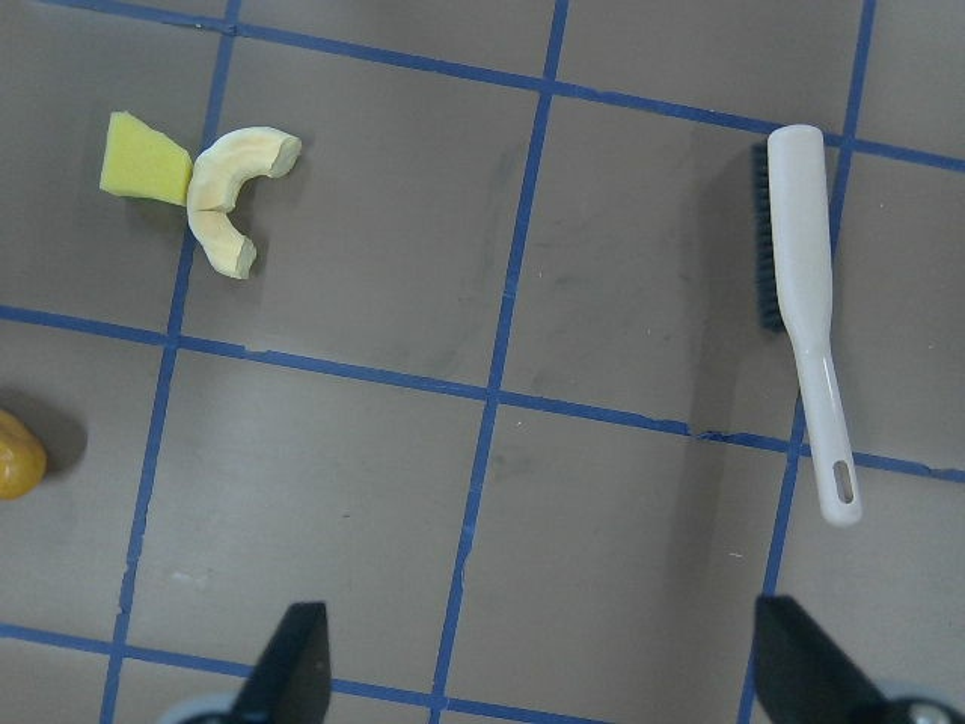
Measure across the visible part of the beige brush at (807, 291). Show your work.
Physical size ≈ 27.7 cm
Edges: (790, 125), (832, 524)
Size in the image = √((832 − 790)² + (524 − 125)²) = 401 px
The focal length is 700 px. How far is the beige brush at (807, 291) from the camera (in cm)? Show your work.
Distance from the camera = focal length × physical size / size in the image = 700 × 27.7 / 401 = 48.4 cm
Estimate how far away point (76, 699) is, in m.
0.53
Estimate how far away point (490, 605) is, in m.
0.54
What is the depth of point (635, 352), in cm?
53.8
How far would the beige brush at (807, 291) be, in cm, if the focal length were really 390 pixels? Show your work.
Distance from the camera = focal length × physical size / size in the image = 390 × 27.7 / 401 = 26.9 cm
